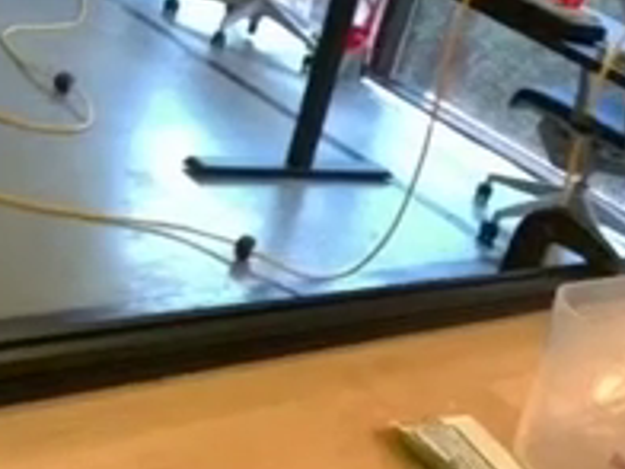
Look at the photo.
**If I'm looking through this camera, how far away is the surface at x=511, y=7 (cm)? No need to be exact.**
Roughly 218 cm.

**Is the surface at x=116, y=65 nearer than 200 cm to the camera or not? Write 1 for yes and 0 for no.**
0

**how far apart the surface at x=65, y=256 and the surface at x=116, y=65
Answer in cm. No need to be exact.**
Roughly 130 cm.

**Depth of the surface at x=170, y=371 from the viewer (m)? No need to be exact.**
Roughly 0.45 m.

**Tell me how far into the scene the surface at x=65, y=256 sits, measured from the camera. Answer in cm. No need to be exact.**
Roughly 225 cm.

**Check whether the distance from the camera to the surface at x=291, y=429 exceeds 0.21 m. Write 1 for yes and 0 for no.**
1

